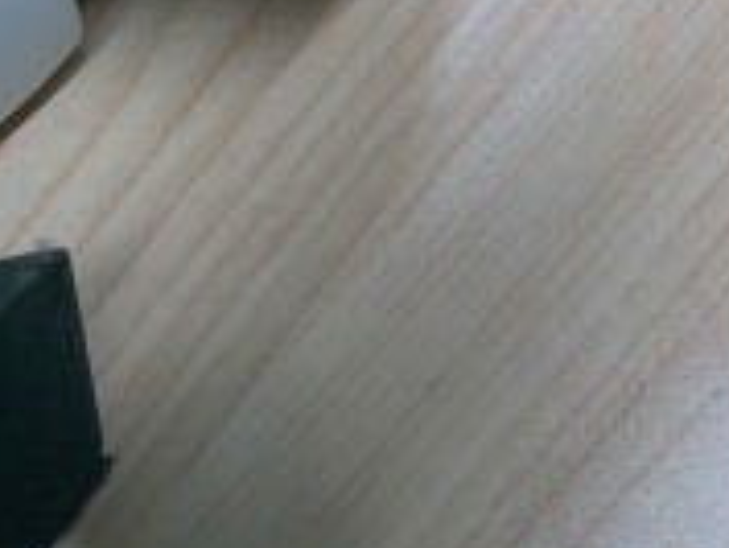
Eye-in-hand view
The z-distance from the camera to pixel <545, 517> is 9.0 centimetres.
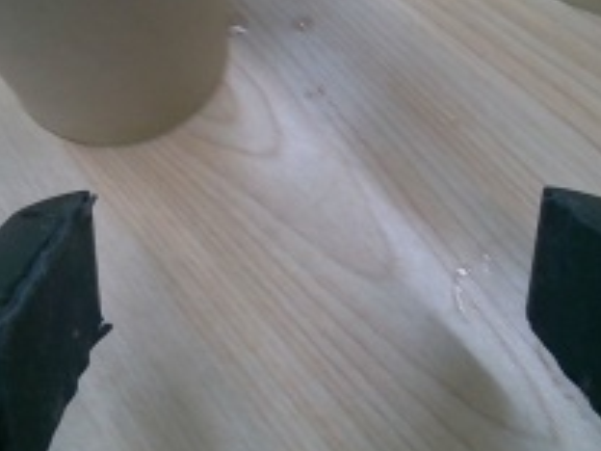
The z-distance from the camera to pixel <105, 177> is 13.5 centimetres.
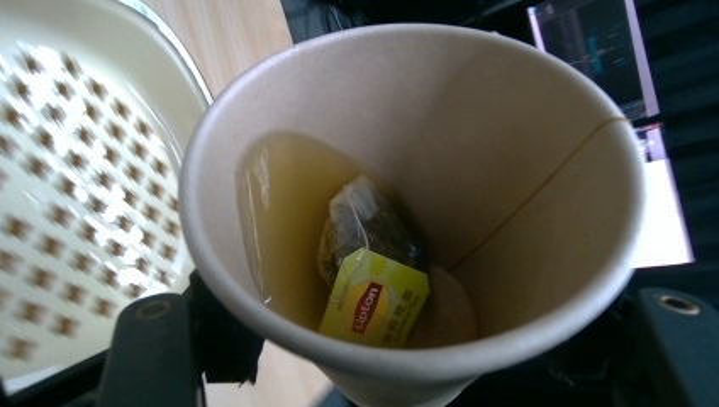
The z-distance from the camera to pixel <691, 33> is 142.6 centimetres.
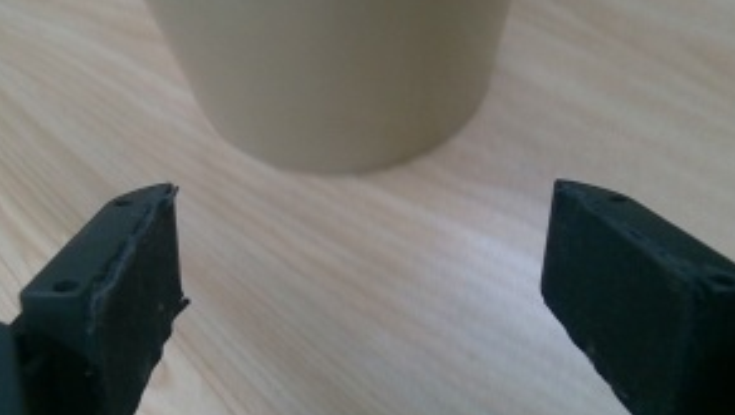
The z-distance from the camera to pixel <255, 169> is 21.7 centimetres.
